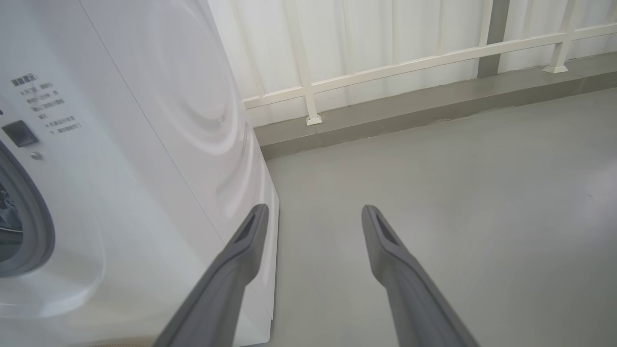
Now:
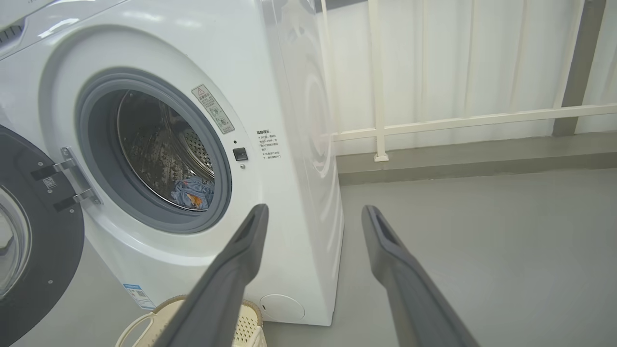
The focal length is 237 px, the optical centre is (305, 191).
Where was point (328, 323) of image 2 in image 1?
[266, 338]
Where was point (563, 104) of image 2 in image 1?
[488, 41]
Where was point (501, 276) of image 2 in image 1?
[452, 234]
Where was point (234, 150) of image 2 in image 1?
[6, 128]
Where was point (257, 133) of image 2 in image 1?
[14, 84]
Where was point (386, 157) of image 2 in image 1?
[319, 119]
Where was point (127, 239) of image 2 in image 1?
out of view
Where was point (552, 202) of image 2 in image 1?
[488, 144]
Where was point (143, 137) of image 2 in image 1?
out of view
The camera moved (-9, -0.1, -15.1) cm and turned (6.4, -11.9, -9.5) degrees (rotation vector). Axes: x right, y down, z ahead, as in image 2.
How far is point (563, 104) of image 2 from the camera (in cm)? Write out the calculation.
Same point in image 1: (488, 41)
Lens distortion: too large to triangulate
Depth by eye ≈ 105.5 cm
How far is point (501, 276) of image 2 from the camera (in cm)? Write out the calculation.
Same point in image 1: (452, 234)
Lens distortion: too large to triangulate
Depth by eye ≈ 62.1 cm
